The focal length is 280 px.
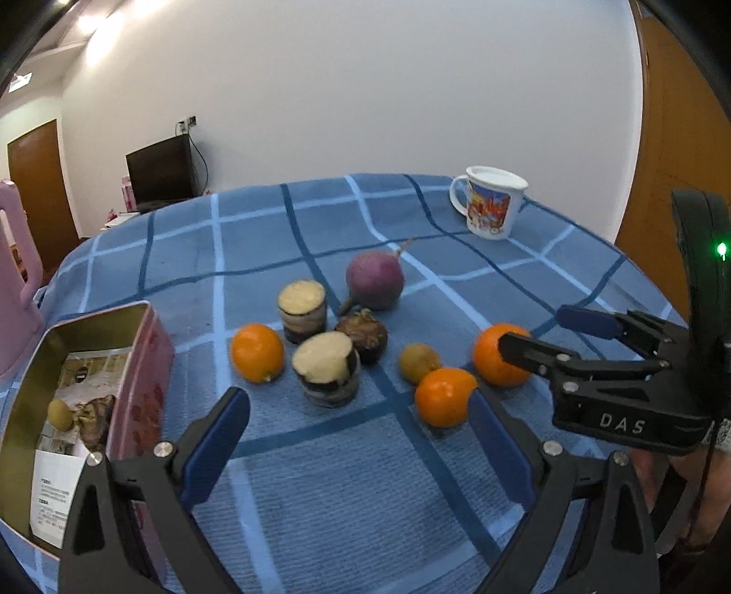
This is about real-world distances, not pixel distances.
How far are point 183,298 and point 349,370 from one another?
8.01 inches

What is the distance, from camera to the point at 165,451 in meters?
0.063

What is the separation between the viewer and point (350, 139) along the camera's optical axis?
3.697 feet

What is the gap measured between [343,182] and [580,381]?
0.401 meters

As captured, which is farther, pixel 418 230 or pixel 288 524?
pixel 418 230

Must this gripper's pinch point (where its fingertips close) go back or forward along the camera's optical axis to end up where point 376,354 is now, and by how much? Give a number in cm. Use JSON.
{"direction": "forward", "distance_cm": 6.1}

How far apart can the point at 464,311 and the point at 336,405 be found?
142 millimetres

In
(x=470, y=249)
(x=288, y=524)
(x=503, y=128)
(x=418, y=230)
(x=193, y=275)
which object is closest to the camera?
(x=288, y=524)

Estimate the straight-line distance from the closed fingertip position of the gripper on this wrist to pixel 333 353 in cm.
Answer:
2.6

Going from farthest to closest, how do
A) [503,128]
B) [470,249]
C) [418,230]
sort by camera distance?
[503,128]
[418,230]
[470,249]

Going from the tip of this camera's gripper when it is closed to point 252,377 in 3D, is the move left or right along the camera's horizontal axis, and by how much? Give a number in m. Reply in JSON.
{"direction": "left", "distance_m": 0.068}

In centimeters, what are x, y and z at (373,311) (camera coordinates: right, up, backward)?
(1.3, 0.1, -24.1)

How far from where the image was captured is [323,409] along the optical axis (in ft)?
0.544

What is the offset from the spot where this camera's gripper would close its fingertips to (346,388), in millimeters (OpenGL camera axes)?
(-7, -9, -26)

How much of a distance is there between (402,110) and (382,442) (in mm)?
1281

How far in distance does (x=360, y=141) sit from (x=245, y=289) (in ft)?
3.818

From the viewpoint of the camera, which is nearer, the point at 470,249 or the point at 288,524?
the point at 288,524

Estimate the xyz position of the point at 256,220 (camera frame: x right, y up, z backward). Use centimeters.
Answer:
(-13.6, 12.4, -34.3)

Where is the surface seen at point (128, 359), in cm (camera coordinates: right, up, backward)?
(-14.0, -2.9, -12.6)

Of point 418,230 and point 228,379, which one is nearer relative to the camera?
point 228,379

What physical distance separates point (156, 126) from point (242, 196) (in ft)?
6.326

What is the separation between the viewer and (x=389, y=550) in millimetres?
98

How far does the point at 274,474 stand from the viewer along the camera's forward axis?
12.8 cm

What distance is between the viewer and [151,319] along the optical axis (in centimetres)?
16.5

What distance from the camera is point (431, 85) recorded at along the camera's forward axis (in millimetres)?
865

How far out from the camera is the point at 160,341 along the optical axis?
0.172 meters

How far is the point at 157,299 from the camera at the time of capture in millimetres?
243
